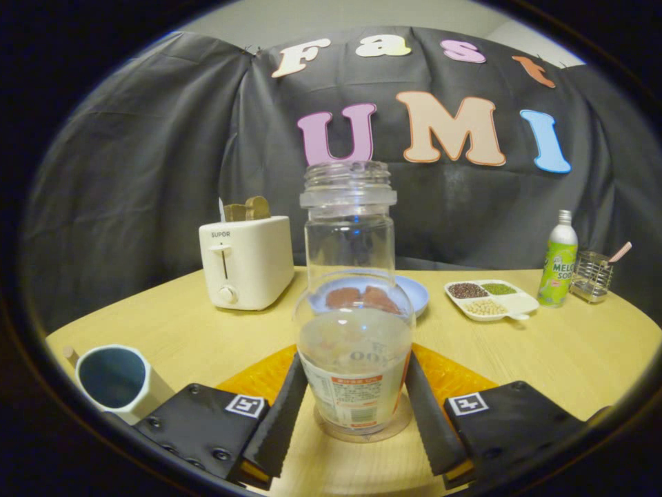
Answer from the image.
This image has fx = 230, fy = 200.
Q: Estimate how far from the lens the spot at pixel (263, 207) is. (Unit: mm) Answer in JSON.
A: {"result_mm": 479}
Q: Estimate how far from the lens the spot at pixel (231, 266) is. (Unit: mm) Answer in JSON.
A: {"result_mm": 357}
Q: Estimate how far from the lens the spot at pixel (492, 256) is. (Unit: mm) Answer in JSON.
A: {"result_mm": 598}
Q: Estimate how far from the lens the spot at pixel (276, 375) is. (Unit: mm) Answer in JSON.
A: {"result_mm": 98}
Q: Estimate how far from the lens the spot at pixel (249, 130) is. (Unit: mm) Answer in JSON.
A: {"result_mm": 867}
